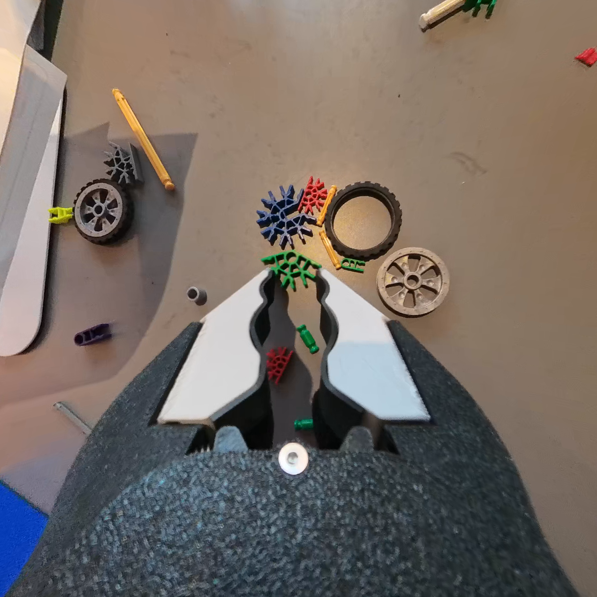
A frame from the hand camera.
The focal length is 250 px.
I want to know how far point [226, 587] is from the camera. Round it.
4 cm from the camera.

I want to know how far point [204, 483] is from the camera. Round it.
5 cm from the camera.

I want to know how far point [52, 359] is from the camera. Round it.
18 cm from the camera.

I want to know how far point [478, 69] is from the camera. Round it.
15 cm from the camera.

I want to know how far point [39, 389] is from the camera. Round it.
18 cm from the camera.

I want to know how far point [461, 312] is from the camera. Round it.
14 cm from the camera.

